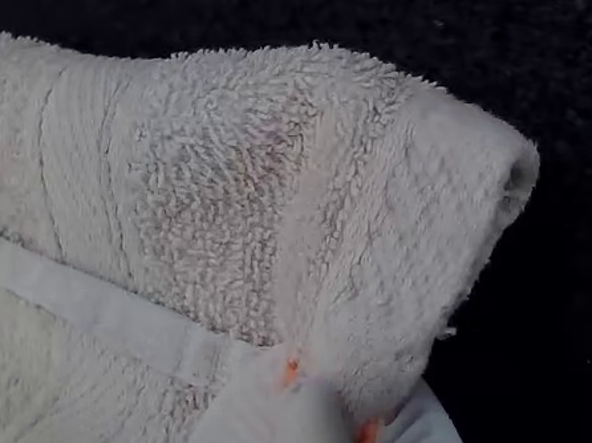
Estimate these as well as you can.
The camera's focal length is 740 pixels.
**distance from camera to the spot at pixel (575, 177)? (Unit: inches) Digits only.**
3.9

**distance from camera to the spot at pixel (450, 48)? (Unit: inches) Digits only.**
4.3

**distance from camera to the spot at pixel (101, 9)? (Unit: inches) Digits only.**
5.9

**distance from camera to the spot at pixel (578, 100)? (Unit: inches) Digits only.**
3.9

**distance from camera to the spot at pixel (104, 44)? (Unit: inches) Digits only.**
5.8

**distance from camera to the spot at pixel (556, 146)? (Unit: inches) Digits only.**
3.9

